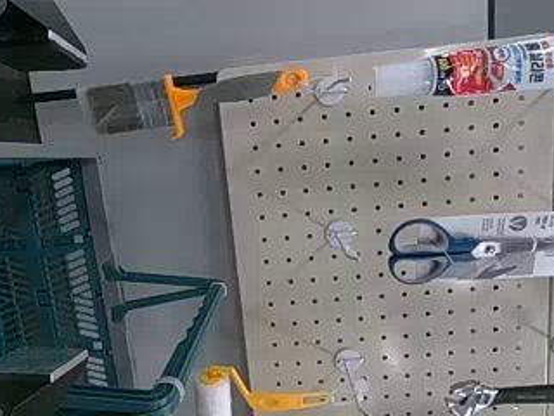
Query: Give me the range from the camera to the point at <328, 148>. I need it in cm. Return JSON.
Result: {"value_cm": 46.2}
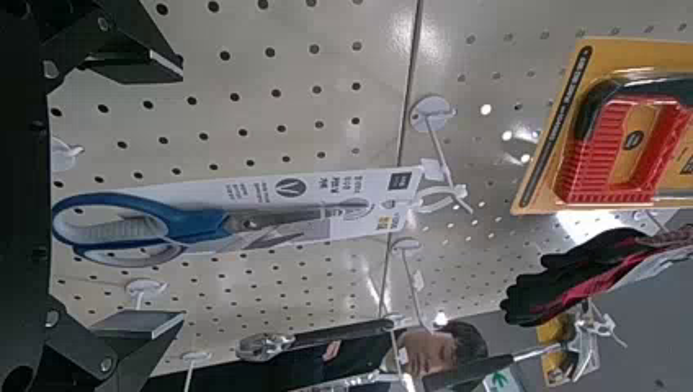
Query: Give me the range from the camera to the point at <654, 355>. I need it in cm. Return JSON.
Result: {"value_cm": 132.7}
